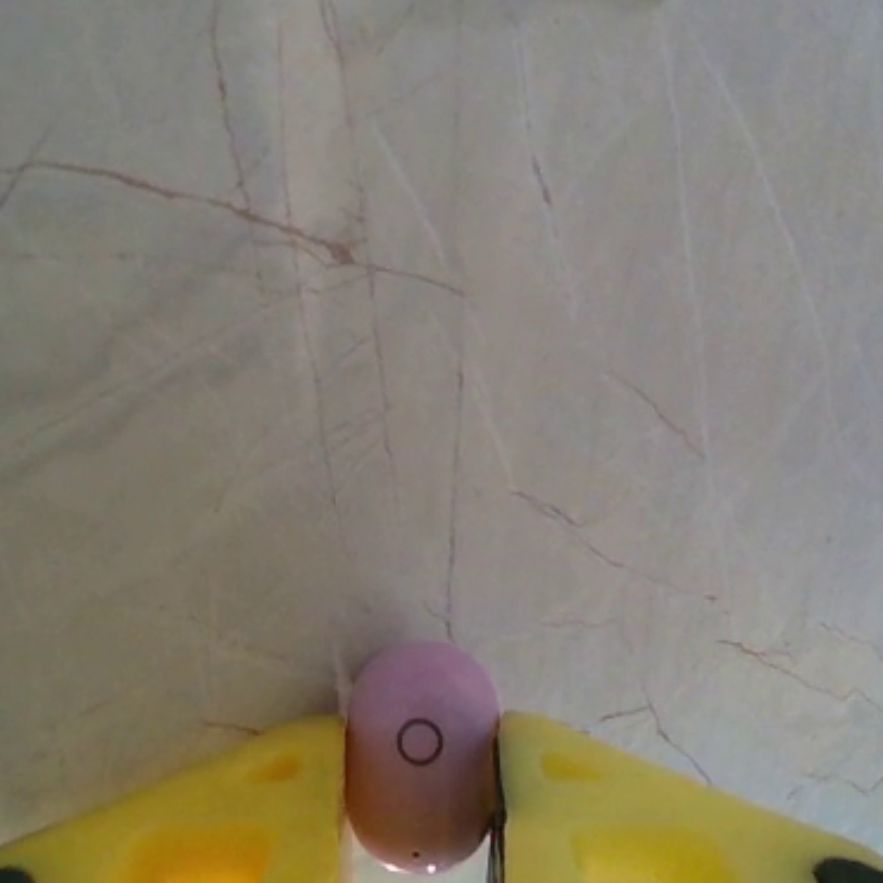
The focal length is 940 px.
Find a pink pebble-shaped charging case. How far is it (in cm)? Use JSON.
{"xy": [422, 722], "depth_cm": 8.6}
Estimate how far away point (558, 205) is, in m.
0.093
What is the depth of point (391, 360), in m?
0.086
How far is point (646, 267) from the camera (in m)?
0.103
